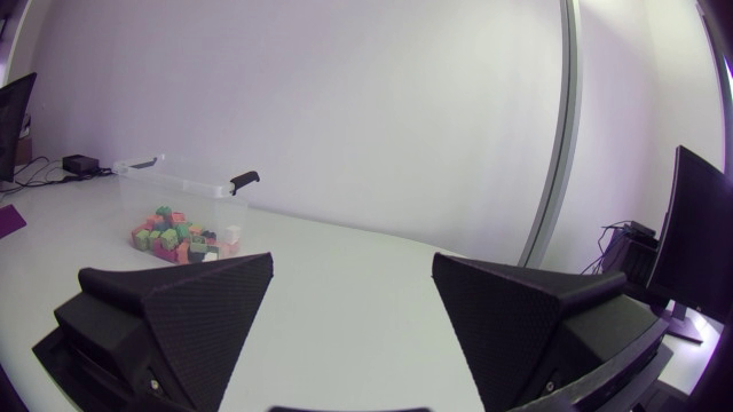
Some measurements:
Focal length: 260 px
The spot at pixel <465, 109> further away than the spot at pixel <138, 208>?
yes
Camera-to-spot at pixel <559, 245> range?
The z-distance from the camera to the spot at pixel <559, 245> is 845 mm.
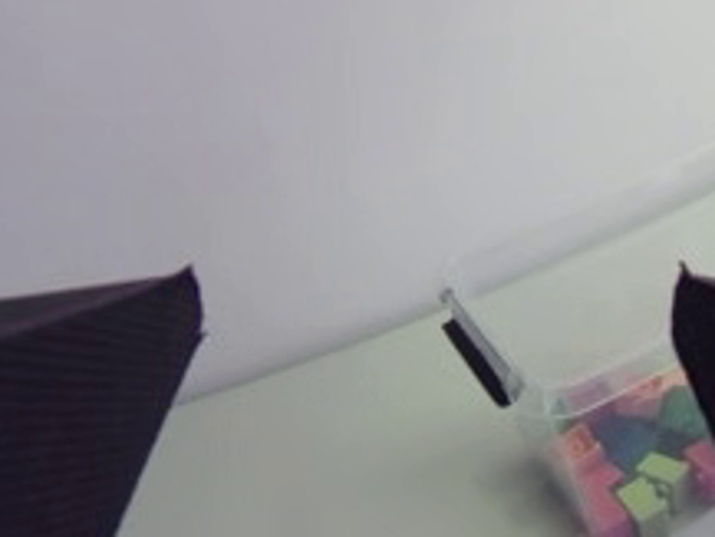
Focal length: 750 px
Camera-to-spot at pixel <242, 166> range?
The z-distance from the camera to the spot at pixel <242, 166> is 724 mm.
